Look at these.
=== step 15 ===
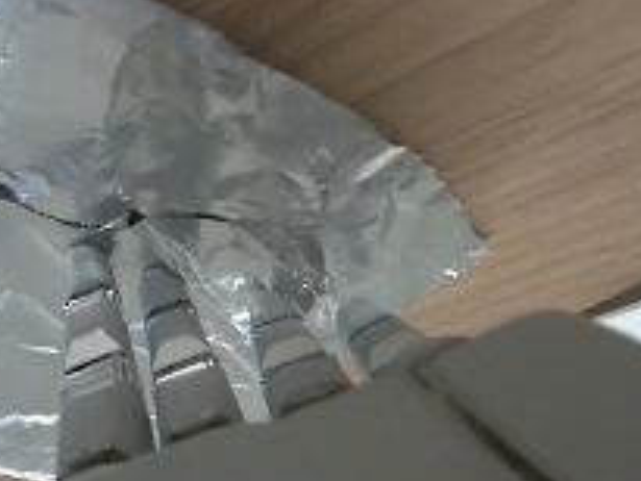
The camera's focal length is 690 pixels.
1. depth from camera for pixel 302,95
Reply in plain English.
About 16.5 centimeters from the camera.
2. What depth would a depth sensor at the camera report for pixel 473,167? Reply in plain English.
Depth: 18.6 centimeters.
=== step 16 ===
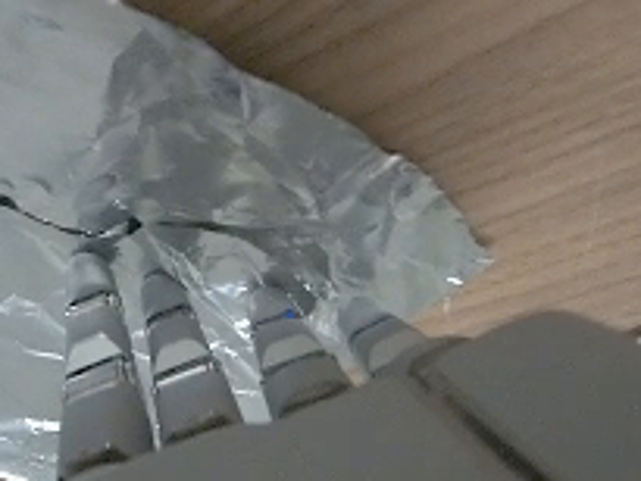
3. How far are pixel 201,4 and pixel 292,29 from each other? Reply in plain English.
1.8 centimeters
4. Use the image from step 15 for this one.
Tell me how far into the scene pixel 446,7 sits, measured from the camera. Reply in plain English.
About 15.2 centimeters.
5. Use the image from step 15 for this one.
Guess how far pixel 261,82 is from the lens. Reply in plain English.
16.1 centimeters from the camera.
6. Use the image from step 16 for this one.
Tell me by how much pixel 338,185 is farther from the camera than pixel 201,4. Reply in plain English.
Roughly 4.0 centimeters.
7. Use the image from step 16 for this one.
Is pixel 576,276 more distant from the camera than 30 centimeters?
No.
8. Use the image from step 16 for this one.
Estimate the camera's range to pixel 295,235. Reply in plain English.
It's roughly 17.8 centimeters from the lens.
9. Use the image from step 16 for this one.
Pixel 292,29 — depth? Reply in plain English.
13.8 centimeters or so.
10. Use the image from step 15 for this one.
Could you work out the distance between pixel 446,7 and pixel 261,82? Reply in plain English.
About 3.9 centimeters.
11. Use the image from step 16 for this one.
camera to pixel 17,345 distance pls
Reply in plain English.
Maybe 19.5 centimeters.
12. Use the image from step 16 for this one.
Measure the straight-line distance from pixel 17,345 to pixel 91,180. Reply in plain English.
Just about 6.7 centimeters.
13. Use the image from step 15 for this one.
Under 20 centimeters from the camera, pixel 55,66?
Yes.
